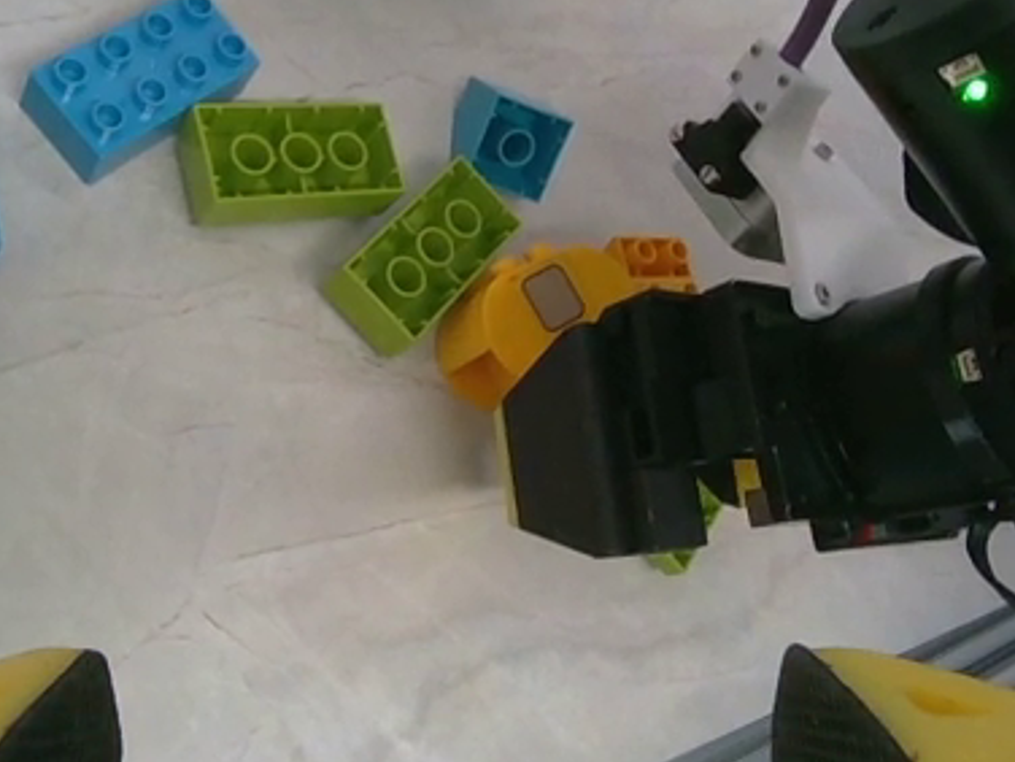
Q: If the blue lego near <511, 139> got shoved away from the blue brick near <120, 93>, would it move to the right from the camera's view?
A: yes
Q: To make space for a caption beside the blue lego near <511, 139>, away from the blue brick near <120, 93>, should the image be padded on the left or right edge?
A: right
